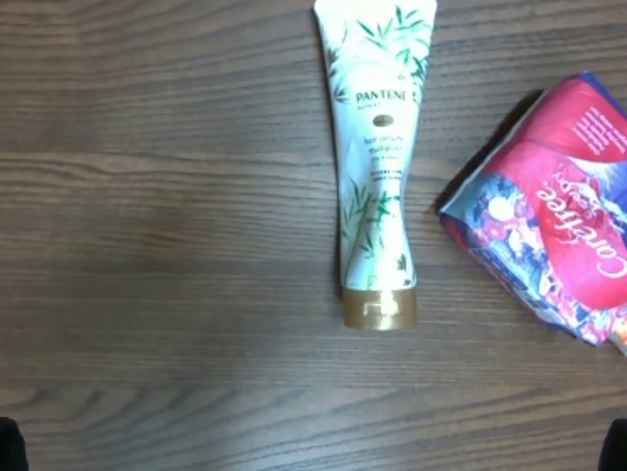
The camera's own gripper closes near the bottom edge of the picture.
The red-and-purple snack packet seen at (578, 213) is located 28.9 cm from the end effector's fingertips.
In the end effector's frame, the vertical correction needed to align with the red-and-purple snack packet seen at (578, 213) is 4.7 cm down.
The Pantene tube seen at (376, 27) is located 31.0 cm from the end effector's fingertips.
